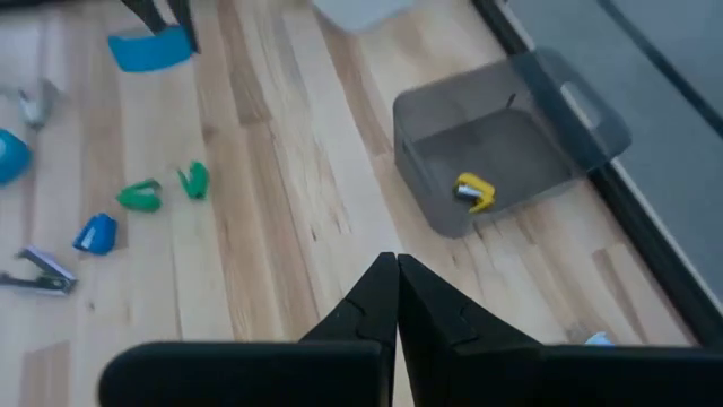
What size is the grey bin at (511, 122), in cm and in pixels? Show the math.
Actual size ≈ 20.7 cm
Edges: (403, 178), (591, 88)
Size in pixels = sqrt((591 - 403)^2 + (178 - 88)^2) = 208 px
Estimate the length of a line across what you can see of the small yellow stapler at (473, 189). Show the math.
Actual size ≈ 4.3 cm
Edges: (460, 174), (487, 206)
Size in pixels = sqrt((487 - 460)^2 + (206 - 174)^2) = 42 px
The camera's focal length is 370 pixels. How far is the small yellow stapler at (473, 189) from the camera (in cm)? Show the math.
Distance = focal length * actual size / size in pixels = 370 * 4.3 / 42 = 37.9 cm
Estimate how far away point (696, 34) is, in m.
1.769
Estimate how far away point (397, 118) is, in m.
0.351
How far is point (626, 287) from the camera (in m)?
0.356
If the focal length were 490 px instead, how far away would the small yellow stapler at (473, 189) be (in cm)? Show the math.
Distance = focal length * actual size / size in pixels = 490 * 4.3 / 42 = 50.2 cm
